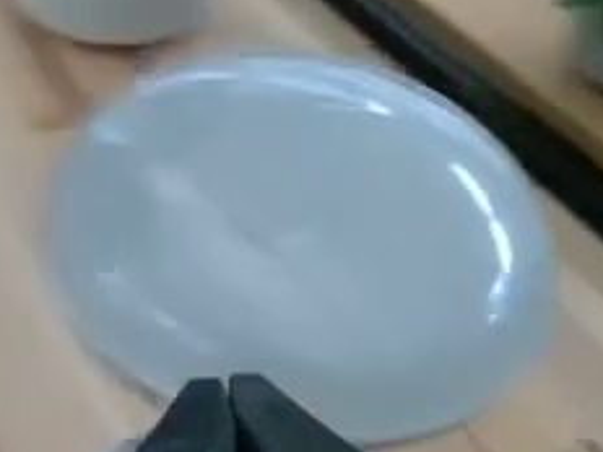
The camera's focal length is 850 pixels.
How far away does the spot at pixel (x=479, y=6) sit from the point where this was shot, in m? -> The camera is 0.623 m from the spot at pixel (x=479, y=6).
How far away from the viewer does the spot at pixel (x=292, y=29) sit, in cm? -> I'd estimate 54.2 cm.
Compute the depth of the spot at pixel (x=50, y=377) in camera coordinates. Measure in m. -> 0.314 m, roughly.
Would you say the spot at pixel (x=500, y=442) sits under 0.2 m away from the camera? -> no
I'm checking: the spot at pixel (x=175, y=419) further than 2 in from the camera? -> yes
